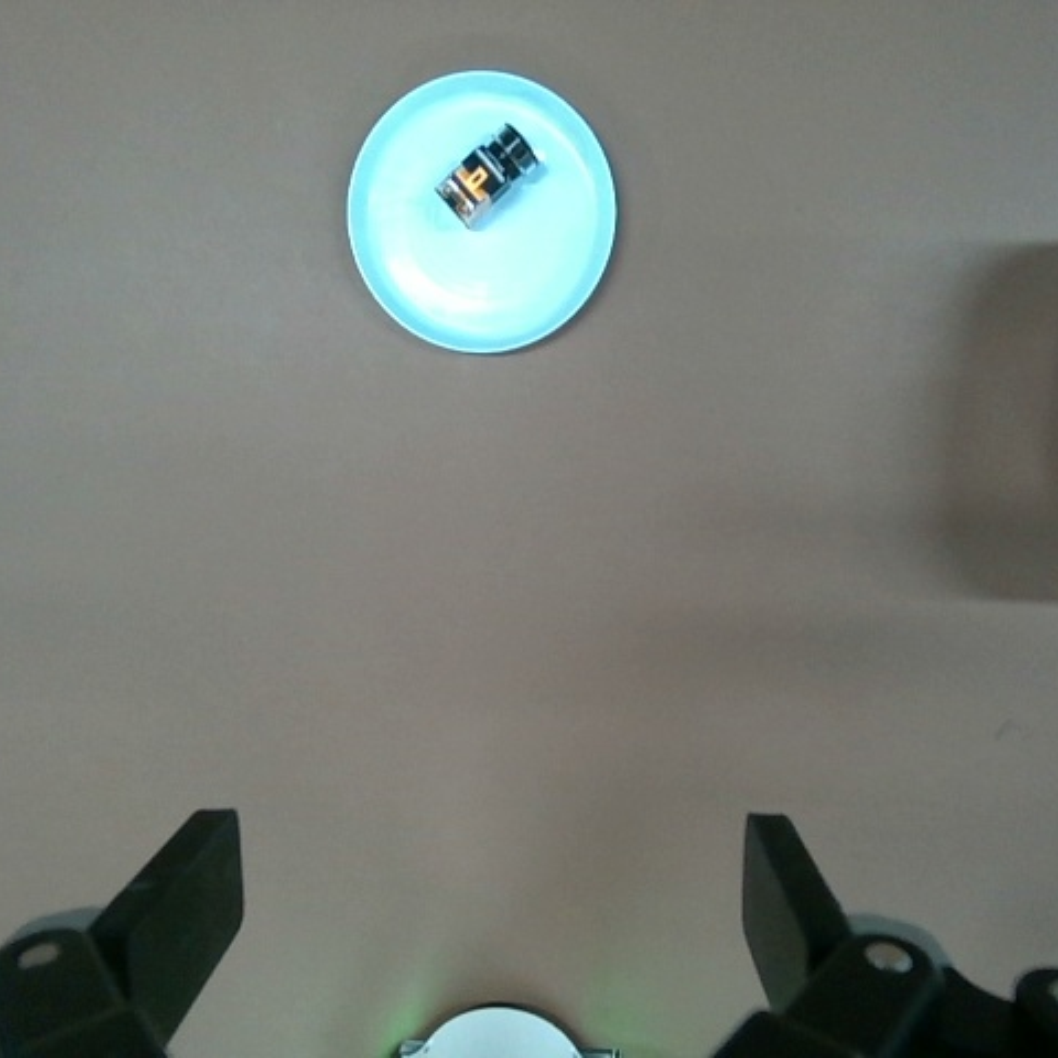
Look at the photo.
Operator: Compute the norm of the vector from the blue plate at (543, 274) to the switch at (488, 181). Measure in centimeters. Roughly is fine. Tell me briefly.
Robot: About 7 cm.
Operator: Edge to edge, how wide is the blue plate, in centimeters? Roughly is fine. Tell me briefly.
Robot: The blue plate: about 19 cm.
Operator: Camera-to-switch range, in centimeters? Roughly is fine. Tell me briefly.
Robot: Roughly 56 cm from the viewpoint.
